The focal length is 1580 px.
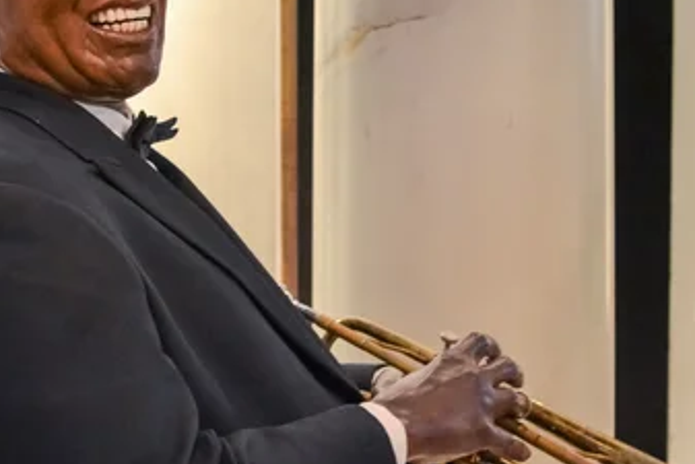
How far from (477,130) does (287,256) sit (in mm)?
1020

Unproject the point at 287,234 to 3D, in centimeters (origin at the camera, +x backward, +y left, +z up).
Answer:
(-308, 12, 0)

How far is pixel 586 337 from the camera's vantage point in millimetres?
2158

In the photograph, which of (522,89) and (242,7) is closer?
(522,89)

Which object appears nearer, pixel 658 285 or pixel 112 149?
pixel 112 149

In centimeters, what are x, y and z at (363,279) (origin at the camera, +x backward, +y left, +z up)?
(-218, -2, -7)

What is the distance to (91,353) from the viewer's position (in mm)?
1159

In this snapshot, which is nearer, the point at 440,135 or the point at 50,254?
the point at 50,254

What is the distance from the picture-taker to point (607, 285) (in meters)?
2.18

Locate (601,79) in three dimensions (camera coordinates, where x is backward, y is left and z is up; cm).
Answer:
(-217, -35, 21)

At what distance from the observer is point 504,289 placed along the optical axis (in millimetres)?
2127

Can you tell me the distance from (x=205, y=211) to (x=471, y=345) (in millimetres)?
269

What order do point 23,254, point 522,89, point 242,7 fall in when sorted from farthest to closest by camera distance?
point 242,7, point 522,89, point 23,254

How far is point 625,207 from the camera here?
3.58m

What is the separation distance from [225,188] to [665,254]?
1052 millimetres

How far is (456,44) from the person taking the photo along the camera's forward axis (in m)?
2.11

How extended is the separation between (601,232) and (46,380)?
116 cm

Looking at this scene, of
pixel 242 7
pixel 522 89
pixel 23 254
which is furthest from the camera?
pixel 242 7

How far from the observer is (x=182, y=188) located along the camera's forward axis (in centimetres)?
150

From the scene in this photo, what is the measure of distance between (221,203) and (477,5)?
115 centimetres

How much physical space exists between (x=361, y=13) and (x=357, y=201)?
0.85 ft

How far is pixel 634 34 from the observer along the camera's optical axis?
3.56 metres

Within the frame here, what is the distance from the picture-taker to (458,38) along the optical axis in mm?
2112
